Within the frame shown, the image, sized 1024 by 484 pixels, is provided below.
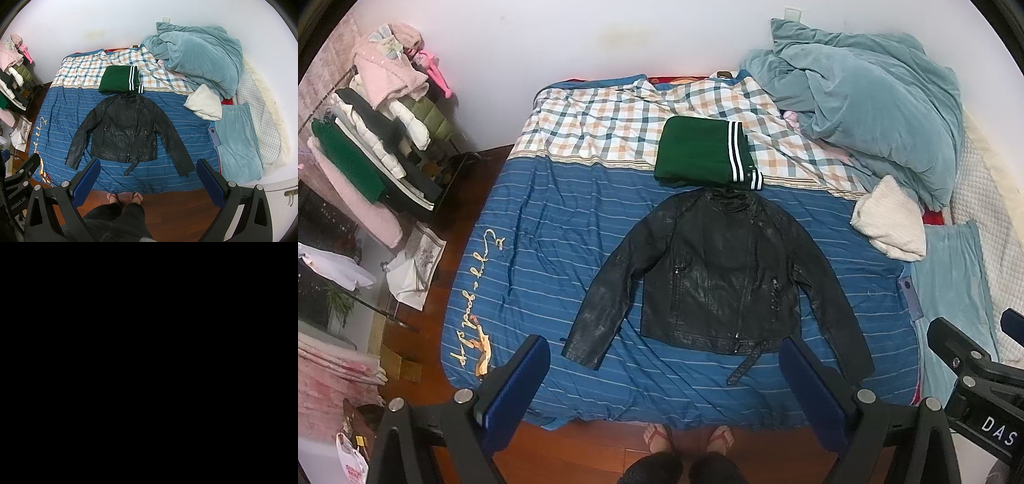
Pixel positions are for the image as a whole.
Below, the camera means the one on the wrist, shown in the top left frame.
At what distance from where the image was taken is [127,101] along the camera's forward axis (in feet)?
2.96

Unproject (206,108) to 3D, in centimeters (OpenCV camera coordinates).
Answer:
(46.6, -15.1, 89.4)

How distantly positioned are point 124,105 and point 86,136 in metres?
0.38

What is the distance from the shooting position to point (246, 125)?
77.9 cm

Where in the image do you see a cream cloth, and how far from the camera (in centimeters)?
[205, 104], 90.0 centimeters

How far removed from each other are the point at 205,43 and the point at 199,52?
0.461ft

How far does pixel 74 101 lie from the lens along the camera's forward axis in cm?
84.4

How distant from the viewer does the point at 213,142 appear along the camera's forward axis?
840 millimetres

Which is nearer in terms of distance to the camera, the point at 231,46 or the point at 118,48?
the point at 231,46

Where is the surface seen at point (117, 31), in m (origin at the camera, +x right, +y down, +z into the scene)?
(-0.397, -1.106, 0.959)

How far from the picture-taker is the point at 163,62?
1.03m

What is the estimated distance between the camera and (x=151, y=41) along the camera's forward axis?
1001 millimetres

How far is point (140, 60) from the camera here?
1.05 m

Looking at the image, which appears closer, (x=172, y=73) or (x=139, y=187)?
(x=139, y=187)

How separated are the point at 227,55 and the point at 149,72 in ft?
2.60

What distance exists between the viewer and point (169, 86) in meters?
1.01

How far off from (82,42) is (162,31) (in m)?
0.99
